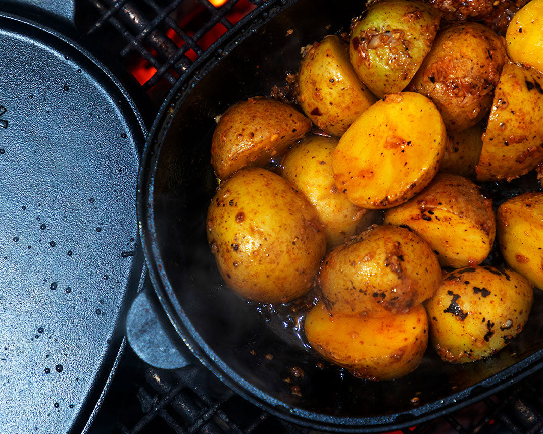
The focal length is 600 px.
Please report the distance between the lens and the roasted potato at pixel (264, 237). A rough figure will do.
The roasted potato at pixel (264, 237) sits about 26 centimetres away.

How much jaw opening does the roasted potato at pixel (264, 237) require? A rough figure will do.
Around 5 centimetres, I'd say.

